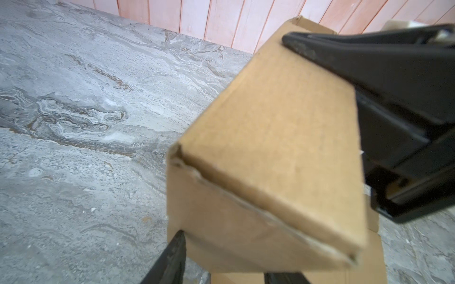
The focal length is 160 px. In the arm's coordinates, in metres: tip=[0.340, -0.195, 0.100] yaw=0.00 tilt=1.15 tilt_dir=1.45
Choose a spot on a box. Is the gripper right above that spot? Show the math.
Box: at (370, 272)
Where the gripper would land: (221, 238)
Gap right in the image ≈ 0.220 m
Gap up in the image ≈ -0.012 m
Image right, in the arm's axes = (cos(yaw), sin(yaw)) = (cos(0.00), sin(0.00)) = (1.000, 0.000)
Image up, in the arm's axes = (-sin(yaw), cos(yaw)) = (0.000, 1.000)
Move = gap right × image right + gap up × image up = 0.220 × (1.000, 0.000) + (-0.012) × (0.000, 1.000) = (0.220, -0.012) m
New position = tip + move = (0.340, -0.195) + (0.220, -0.012) = (0.560, -0.207) m
Distance to move = √(0.220² + (-0.012)²) = 0.220 m
Lined up (within 0.02 m)? 0.220 ≥ 0.02, so no
